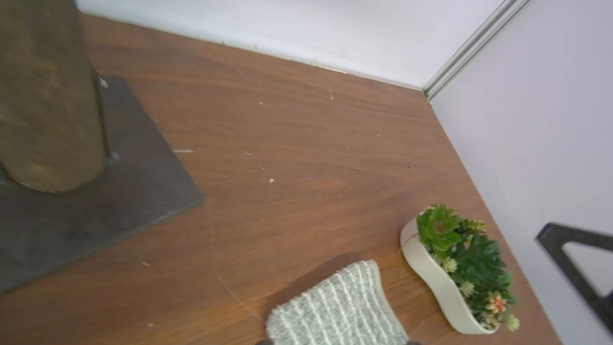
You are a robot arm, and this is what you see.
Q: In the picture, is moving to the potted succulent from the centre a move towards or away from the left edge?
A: away from
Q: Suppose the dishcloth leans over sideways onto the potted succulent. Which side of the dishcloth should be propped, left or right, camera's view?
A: right
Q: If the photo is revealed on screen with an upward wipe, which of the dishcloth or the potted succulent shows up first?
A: the dishcloth
